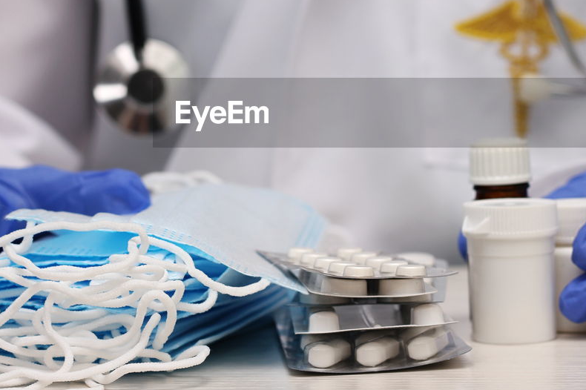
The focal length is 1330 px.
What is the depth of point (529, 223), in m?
0.55
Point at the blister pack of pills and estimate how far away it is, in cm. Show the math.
Pixel: (365, 311)
Edges: (281, 309), (454, 322)
Apparent size = sqrt((454 - 281)^2 + (322 - 309)^2) = 173 px
True size ≈ 6.8 cm
Depth = focal length * true size / apparent size = 1330 * 6.8 / 173 = 52.3 cm
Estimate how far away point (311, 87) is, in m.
0.86
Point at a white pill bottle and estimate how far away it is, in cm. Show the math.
Pixel: (511, 270)
Edges: (509, 199), (515, 342)
Apparent size = sqrt((515 - 509)^2 + (342 - 199)^2) = 143 px
True size ≈ 5.9 cm
Depth = focal length * true size / apparent size = 1330 * 5.9 / 143 = 54.9 cm
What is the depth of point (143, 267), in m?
0.51
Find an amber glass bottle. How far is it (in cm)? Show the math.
Pixel: (499, 168)
Edges: (484, 141), (515, 197)
Apparent size = sqrt((515 - 484)^2 + (197 - 141)^2) = 64 px
True size ≈ 2.8 cm
Depth = focal length * true size / apparent size = 1330 * 2.8 / 64 = 58.2 cm
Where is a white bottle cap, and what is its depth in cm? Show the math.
Pixel: (509, 218)
Edges: (463, 219), (556, 218)
Apparent size = sqrt((556 - 463)^2 + (219 - 218)^2) = 93 px
True size ≈ 3.8 cm
Depth = focal length * true size / apparent size = 1330 * 3.8 / 93 = 54.3 cm
